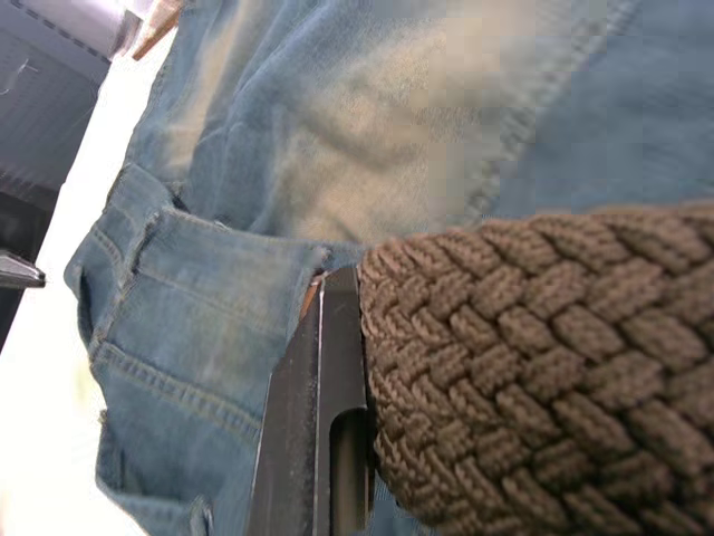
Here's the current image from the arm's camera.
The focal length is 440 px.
Operator: From the camera, how far is the braid at [534, 367] in cm?
Robot: 5.7 cm
Operator: From the camera, how far is the point at [543, 168] in cm?
Robot: 14.7 cm
Operator: From the camera, how far is the point at [424, 66] in cm?
Robot: 18.1 cm
Operator: From the camera, how far is the point at [230, 183] in cm?
Robot: 23.0 cm
Operator: From the camera, how far is the point at [672, 140] in cm?
Robot: 12.1 cm
Operator: From the camera, how far is the point at [223, 221] in cm?
Robot: 23.0 cm
